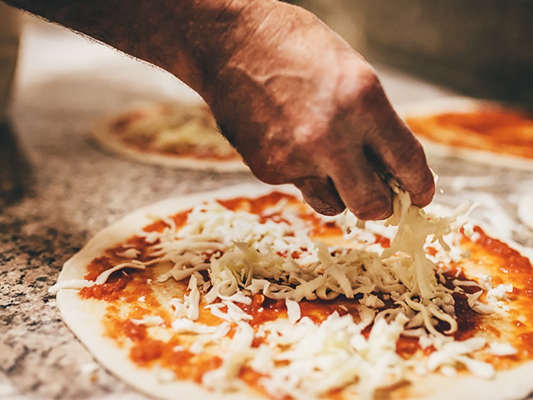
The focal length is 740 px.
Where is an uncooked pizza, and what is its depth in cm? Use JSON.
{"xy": [312, 302], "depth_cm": 46.0}
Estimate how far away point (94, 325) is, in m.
0.43
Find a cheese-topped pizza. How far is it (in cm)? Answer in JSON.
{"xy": [171, 137], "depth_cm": 77.9}
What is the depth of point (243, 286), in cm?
46.3
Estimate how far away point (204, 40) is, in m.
0.44
